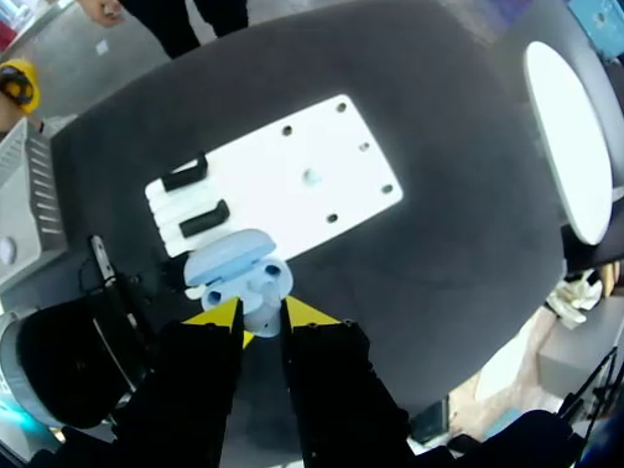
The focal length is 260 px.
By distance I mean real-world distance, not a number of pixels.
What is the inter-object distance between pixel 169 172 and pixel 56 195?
0.741ft

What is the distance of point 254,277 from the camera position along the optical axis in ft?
0.422

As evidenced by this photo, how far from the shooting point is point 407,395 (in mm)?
321

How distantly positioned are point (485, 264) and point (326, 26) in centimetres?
44.5

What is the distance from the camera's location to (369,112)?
1.061 feet

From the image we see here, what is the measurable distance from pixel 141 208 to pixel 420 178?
0.371m

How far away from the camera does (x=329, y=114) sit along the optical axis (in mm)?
313

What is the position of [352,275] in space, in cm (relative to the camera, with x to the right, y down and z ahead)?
(4.9, 5.1, 31.5)

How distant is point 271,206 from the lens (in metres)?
0.302

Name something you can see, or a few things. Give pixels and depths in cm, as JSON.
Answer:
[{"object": "earbud", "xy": [254, 313], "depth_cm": 10.9}, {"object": "case", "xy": [233, 268], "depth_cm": 12.3}]

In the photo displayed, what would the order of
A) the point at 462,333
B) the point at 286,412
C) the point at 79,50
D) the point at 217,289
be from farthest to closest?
the point at 79,50 → the point at 462,333 → the point at 286,412 → the point at 217,289

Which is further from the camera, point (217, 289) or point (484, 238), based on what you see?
point (484, 238)

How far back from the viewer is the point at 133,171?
0.938 feet

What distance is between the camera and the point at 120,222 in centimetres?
28.2

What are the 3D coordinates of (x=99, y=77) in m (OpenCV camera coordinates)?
(-1.208, -0.894, 0.935)

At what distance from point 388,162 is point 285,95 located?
16.2cm

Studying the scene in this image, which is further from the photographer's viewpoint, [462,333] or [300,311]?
[462,333]

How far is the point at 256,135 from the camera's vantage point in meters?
0.303
